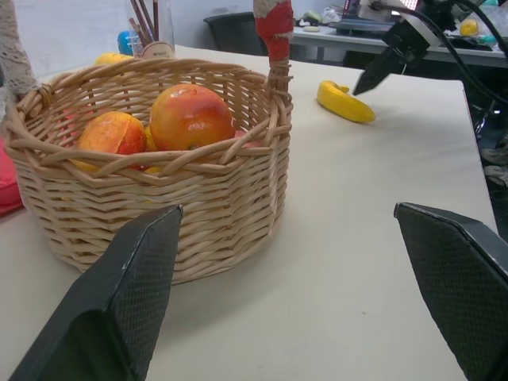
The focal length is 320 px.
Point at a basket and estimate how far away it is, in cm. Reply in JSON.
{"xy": [228, 186], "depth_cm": 17.3}
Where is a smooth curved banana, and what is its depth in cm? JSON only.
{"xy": [334, 98], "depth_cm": 46.0}
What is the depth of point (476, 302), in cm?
6.5
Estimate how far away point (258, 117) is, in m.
0.277
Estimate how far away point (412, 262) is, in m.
0.093
